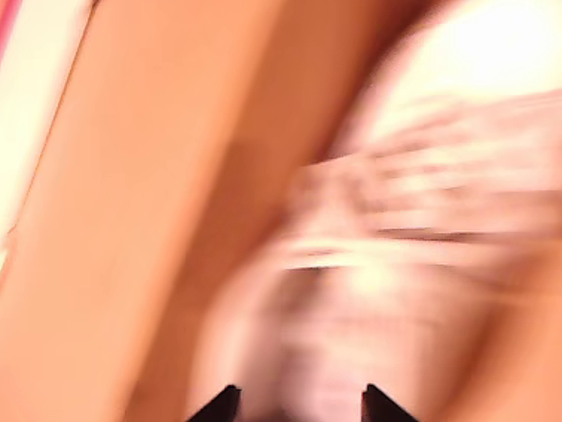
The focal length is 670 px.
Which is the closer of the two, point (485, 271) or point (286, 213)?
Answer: Looks like point (485, 271).
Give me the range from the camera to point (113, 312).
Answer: 27.0cm from the camera.
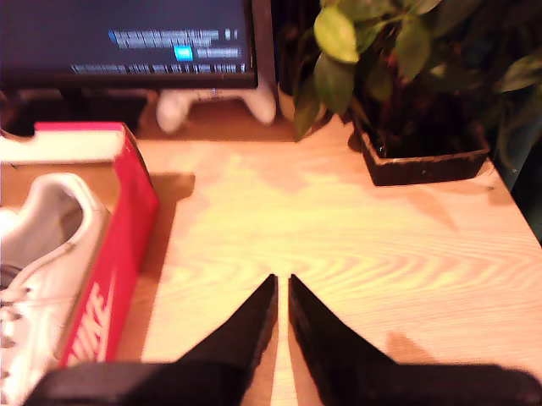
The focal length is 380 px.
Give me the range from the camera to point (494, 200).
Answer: 41.1cm from the camera.
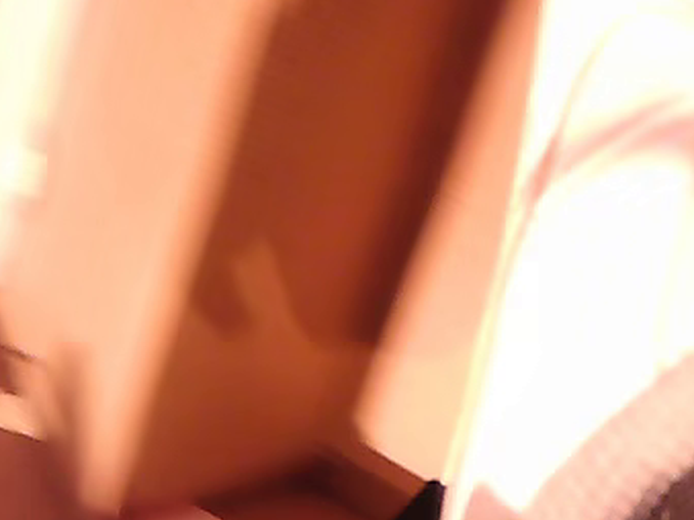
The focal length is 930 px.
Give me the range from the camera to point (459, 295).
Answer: 35.9cm from the camera.
